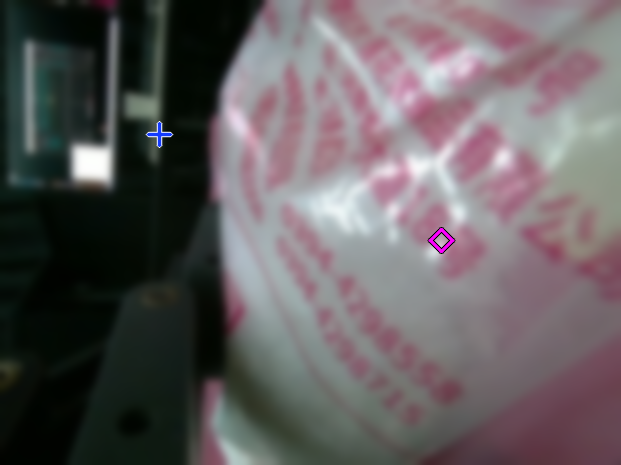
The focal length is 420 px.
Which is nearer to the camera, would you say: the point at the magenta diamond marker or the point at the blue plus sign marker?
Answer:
The point at the magenta diamond marker
